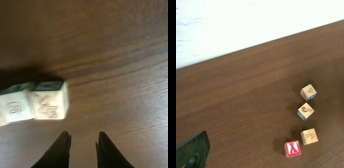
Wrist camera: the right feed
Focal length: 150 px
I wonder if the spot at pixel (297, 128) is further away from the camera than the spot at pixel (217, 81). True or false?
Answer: false
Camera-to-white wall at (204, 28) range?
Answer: 16.1 inches
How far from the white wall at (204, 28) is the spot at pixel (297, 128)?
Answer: 13.7 inches
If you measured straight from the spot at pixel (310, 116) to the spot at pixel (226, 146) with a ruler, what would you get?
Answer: 8.8 inches
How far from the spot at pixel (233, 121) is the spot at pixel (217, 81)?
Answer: 5.2 inches
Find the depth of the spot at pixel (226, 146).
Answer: 14.8 inches
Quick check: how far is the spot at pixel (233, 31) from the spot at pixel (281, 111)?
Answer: 10.3 inches
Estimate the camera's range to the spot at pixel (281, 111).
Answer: 15.9 inches
